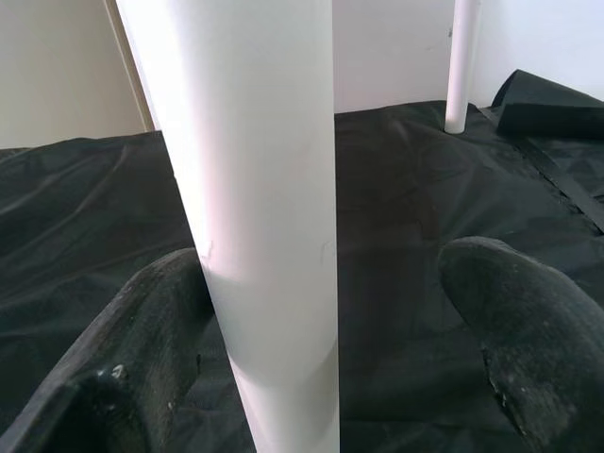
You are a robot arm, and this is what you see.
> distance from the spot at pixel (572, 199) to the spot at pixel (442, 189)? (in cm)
Approximately 10.4 centimetres
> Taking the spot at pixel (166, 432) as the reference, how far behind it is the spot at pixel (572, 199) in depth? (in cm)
Approximately 25.4 centimetres
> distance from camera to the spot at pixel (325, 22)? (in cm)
Approximately 6.4 centimetres
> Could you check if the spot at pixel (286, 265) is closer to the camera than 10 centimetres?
Yes
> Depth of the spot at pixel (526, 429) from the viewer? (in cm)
Approximately 6.8 centimetres
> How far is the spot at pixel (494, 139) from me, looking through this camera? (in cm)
Approximately 45.6 centimetres
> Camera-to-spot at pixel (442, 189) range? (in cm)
Approximately 35.0 centimetres
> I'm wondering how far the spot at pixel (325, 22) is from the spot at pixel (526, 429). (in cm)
Approximately 7.9 centimetres
